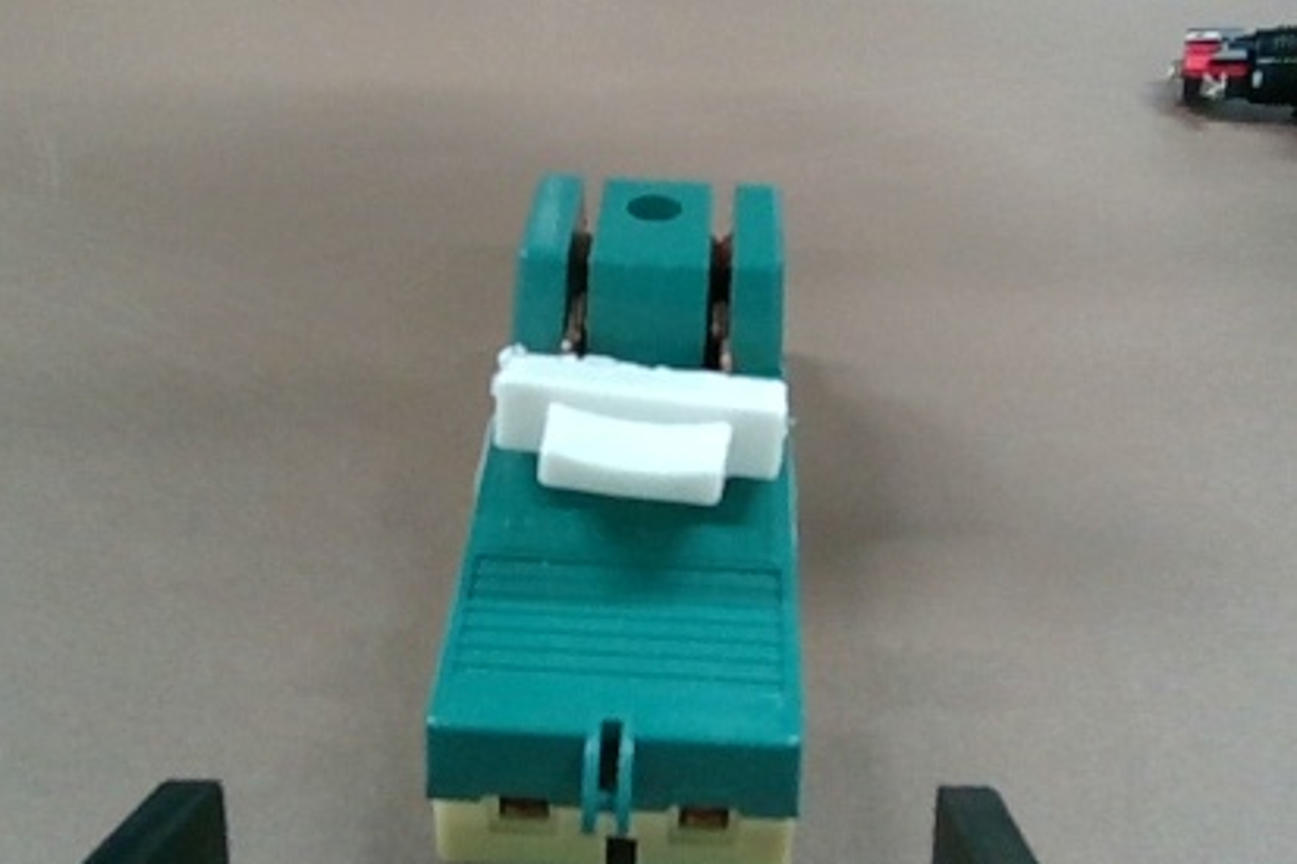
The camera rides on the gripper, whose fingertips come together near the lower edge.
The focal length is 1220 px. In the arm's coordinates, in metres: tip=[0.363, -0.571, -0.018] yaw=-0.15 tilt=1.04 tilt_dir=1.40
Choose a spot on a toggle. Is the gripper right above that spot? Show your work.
Toggle: pixel (642, 428)
Going straight down, the gripper lands at: (583, 857)
Offset right in the picture ≈ 0.007 m
Offset up in the picture ≈ 0.026 m
Picture right, in the arm's axes = (cos(yaw), sin(yaw)) = (cos(-0.15), sin(-0.15)) = (0.989, -0.149)
Picture up, in the arm's axes = (-sin(yaw), cos(yaw)) = (0.149, 0.989)
Move = offset right × picture right + offset up × picture up = 0.007 × (0.989, -0.149) + 0.026 × (0.149, 0.989) = (0.011, 0.025) m
Goal = tip + move = (0.363, -0.571) + (0.011, 0.025) = (0.374, -0.546) m
Length of the move = √(0.011² + 0.025²) = 0.027 m
Lined up (within 0.02 m)? 0.027 ≥ 0.02, so no
